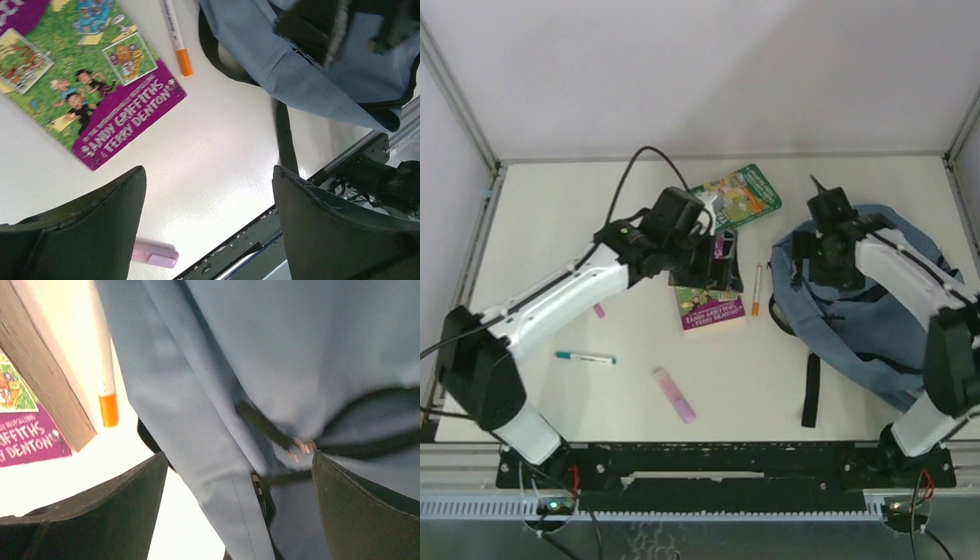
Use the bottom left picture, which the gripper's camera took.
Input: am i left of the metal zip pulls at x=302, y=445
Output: yes
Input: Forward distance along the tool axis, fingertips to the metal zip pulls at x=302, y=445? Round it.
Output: approx. 0.03 metres
